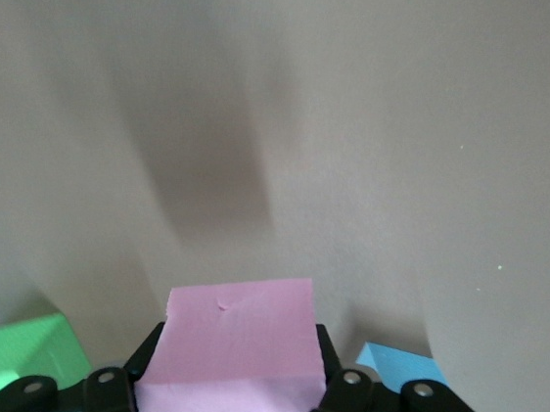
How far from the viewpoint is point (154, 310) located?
0.282m

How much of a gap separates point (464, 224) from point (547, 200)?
5.6cm

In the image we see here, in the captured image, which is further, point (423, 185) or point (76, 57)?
point (423, 185)

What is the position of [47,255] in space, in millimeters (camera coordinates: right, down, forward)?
(-163, 36, 265)

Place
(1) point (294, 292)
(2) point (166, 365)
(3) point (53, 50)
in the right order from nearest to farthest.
(2) point (166, 365) → (1) point (294, 292) → (3) point (53, 50)

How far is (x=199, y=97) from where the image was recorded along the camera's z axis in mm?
231

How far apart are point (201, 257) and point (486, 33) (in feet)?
0.745

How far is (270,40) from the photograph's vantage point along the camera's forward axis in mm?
222

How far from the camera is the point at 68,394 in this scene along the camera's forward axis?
4.34 inches

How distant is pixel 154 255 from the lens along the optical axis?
0.266 m

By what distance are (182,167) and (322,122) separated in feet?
0.308

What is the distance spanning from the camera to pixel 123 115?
0.767ft

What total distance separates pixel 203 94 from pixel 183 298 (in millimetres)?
129

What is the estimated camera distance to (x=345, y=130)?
24.0 cm

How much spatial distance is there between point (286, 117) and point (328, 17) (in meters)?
0.061

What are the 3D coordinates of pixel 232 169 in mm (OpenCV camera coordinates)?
(-28, -23, 247)

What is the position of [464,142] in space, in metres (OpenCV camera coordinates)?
(0.121, -0.041, 0.245)

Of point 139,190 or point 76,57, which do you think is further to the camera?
point 139,190

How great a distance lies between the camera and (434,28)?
222mm

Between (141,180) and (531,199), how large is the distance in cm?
26.2

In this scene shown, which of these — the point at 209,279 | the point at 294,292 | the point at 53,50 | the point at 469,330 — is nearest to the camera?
the point at 294,292

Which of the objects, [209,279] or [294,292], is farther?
[209,279]

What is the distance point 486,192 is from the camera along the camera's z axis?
0.841 ft
